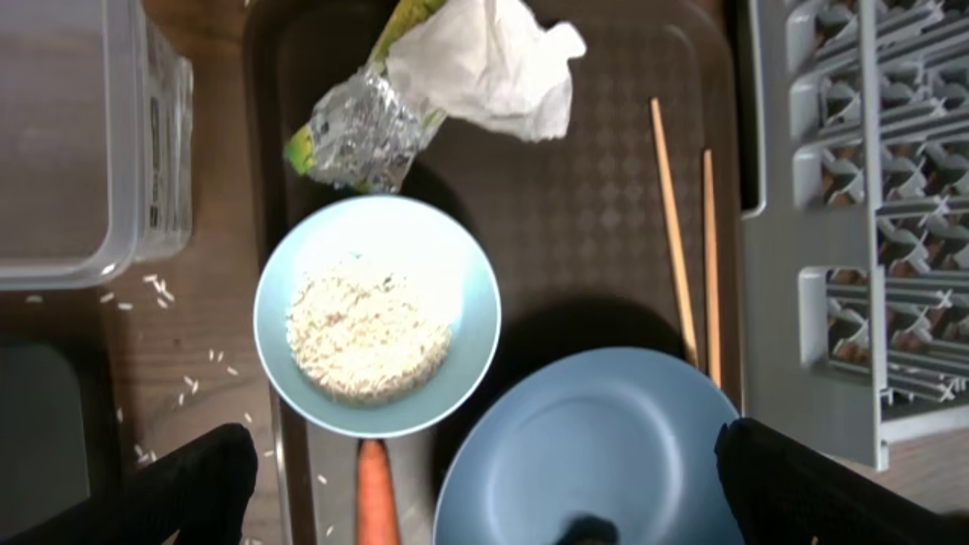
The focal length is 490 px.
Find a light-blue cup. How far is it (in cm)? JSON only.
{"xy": [391, 229], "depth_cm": 26.1}
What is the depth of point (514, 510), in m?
0.307
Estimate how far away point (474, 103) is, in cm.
27.6
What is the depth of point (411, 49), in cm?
26.2
